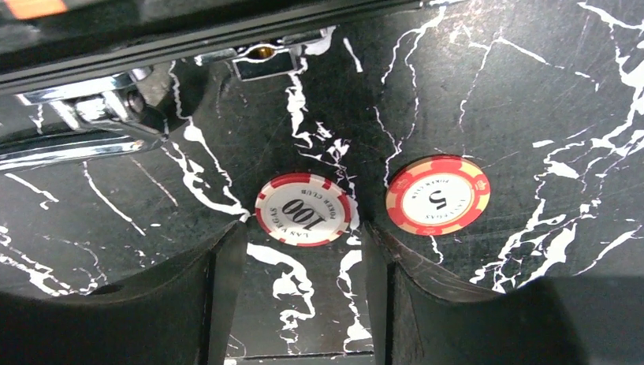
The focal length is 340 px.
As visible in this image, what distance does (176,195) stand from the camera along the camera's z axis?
144 mm

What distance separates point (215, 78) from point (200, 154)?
3.2 centimetres

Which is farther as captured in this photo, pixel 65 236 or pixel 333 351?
pixel 333 351

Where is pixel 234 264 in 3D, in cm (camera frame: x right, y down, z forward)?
(-3.3, 3.1, 13.0)

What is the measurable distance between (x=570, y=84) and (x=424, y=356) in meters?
0.096

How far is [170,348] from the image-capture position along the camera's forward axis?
73 millimetres

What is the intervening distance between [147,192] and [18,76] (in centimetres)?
7.4

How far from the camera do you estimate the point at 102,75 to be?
0.242 ft

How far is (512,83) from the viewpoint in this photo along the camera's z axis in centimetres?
10.7

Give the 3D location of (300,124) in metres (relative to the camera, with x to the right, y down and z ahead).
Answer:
(-0.007, -0.020, 0.120)

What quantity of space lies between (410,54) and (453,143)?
37 mm

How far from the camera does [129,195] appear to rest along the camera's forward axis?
0.146 meters

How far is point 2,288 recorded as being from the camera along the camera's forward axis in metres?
0.197

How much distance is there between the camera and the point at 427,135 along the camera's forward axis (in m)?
0.120

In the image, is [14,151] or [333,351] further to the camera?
[333,351]

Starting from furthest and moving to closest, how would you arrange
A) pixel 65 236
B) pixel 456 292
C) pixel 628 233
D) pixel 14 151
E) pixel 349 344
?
pixel 349 344 → pixel 65 236 → pixel 628 233 → pixel 14 151 → pixel 456 292

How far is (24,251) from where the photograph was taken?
174 millimetres

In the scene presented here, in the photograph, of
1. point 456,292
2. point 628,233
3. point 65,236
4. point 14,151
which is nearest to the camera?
point 456,292

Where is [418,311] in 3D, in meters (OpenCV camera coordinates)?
(0.019, 0.026, 0.068)

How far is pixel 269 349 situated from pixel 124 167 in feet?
0.519

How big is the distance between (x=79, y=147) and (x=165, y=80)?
4.1 centimetres

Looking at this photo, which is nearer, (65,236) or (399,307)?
(399,307)

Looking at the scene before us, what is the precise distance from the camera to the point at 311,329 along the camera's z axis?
0.209 meters
